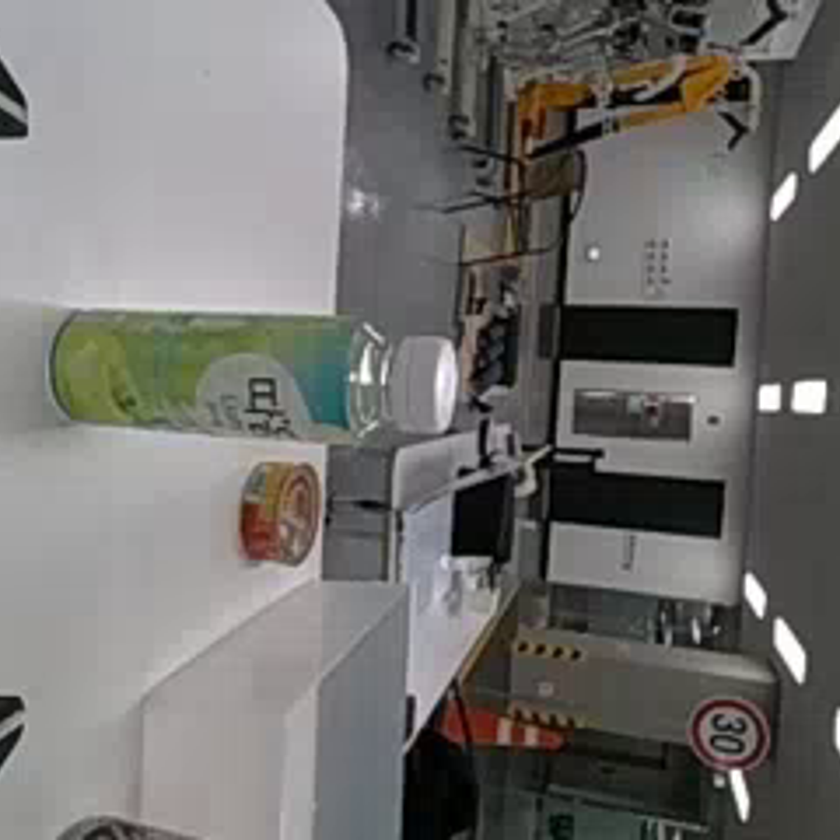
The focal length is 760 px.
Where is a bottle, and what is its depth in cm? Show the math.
Position in the image: (211, 372)
Edge pixels: (50, 372), (456, 382)
Apparent span = √((456 - 50)² + (382 - 372)²) = 406 px
Physical span ≈ 18.1 cm
Distance = focal length · physical span / apparent span = 760 · 18.1 / 406 = 33.9 cm
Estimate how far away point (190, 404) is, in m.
0.32
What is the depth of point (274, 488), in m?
0.53
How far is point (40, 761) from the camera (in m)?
0.35
